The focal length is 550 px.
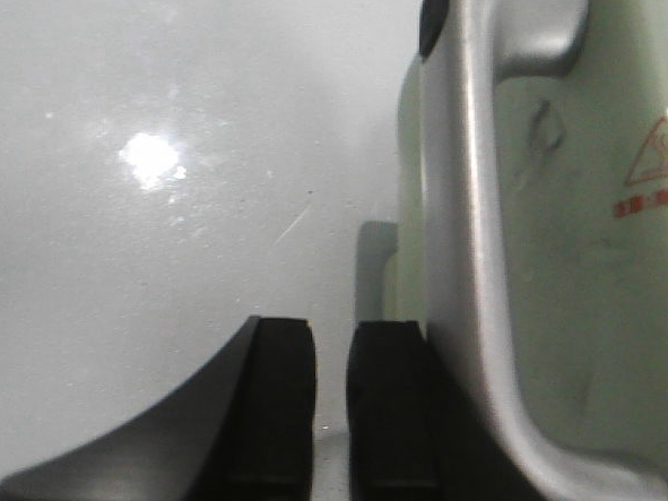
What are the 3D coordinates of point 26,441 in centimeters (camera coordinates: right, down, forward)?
(-14.9, 9.2, 27.6)

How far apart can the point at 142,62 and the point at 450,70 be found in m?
0.29

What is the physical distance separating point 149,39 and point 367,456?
1.160 feet

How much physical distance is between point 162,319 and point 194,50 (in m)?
0.18

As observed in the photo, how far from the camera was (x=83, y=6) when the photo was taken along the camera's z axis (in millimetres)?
355

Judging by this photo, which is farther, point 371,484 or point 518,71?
point 518,71

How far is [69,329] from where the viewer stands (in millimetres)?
296

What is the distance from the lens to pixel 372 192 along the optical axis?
0.38 m

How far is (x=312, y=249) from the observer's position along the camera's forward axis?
0.35 m

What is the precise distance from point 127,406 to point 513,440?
0.25 meters

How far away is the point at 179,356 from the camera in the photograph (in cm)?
30.8

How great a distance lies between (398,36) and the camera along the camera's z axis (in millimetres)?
426

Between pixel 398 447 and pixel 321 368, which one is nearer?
pixel 398 447

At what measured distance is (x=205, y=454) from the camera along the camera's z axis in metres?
0.07

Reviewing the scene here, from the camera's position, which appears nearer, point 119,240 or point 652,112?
point 652,112

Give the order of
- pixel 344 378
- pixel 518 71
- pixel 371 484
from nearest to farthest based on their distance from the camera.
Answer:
pixel 371 484
pixel 518 71
pixel 344 378

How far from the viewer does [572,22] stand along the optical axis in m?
0.13

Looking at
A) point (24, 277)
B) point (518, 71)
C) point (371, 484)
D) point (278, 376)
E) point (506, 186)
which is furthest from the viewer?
point (24, 277)

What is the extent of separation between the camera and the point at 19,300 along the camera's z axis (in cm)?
29.3

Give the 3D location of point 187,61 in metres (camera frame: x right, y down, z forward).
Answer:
(-0.097, -0.125, 0.365)

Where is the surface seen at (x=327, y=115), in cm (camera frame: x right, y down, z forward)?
(-0.5, -9.4, 38.5)

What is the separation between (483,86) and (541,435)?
0.07 m

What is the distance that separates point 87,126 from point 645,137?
1.011 ft
